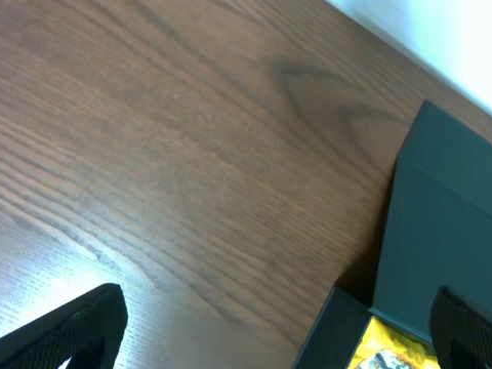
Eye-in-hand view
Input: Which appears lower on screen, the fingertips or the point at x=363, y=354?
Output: The point at x=363, y=354
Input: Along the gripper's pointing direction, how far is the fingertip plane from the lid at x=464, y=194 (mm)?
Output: 283 mm
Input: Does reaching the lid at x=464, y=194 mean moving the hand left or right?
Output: Right
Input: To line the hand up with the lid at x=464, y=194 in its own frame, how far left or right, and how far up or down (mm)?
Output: Right: 229 mm, then down: 114 mm
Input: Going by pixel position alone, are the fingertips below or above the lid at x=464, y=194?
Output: Below
